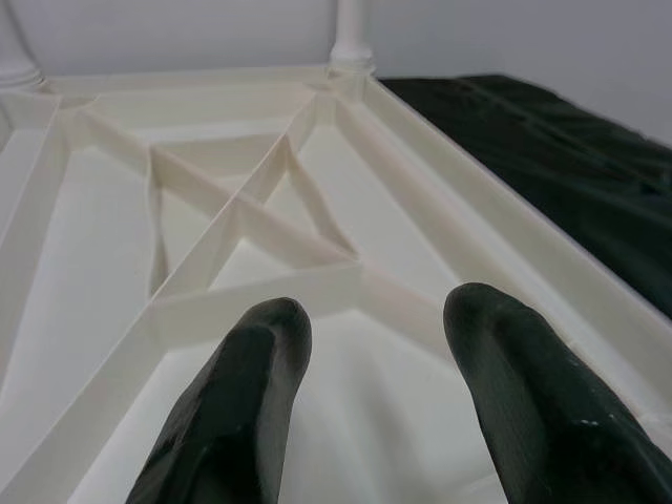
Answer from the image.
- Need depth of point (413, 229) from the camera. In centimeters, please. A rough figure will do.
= 26
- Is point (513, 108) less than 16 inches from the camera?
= no
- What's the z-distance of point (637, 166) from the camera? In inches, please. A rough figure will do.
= 17
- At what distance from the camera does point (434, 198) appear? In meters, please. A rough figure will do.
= 0.26
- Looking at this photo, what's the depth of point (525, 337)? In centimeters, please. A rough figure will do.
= 7
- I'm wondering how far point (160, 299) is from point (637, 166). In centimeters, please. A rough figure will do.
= 46
